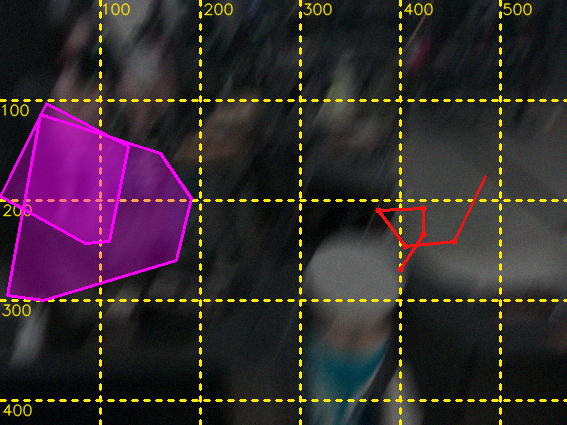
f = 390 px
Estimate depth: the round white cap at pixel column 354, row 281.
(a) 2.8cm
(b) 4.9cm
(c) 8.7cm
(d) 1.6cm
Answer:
(c) 8.7cm
